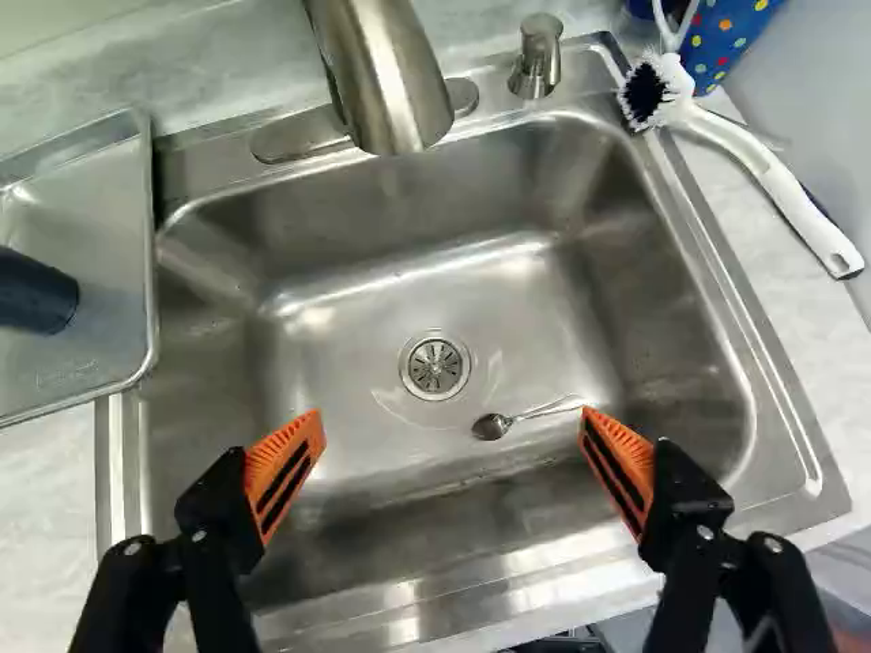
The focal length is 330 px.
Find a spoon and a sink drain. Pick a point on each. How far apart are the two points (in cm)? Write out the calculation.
Spoon: at (494, 425), depth ≈ 48.2 cm
Sink drain: at (433, 361), depth ≈ 51.1 cm
Offset in the image plane ≈ 13.0 cm
Depth offset = 51.1 − 48.2 = 2.9 cm
Total distance = √(offset in the image plane² + depth offset²) = √(13.0² + 2.9²) = 13.3 cm
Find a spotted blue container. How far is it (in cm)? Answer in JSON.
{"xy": [727, 26], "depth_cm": 28.6}
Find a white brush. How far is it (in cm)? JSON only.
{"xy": [655, 95], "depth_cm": 31.4}
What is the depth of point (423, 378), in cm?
50.6
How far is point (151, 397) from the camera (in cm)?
30.6
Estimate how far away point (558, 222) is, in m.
0.501
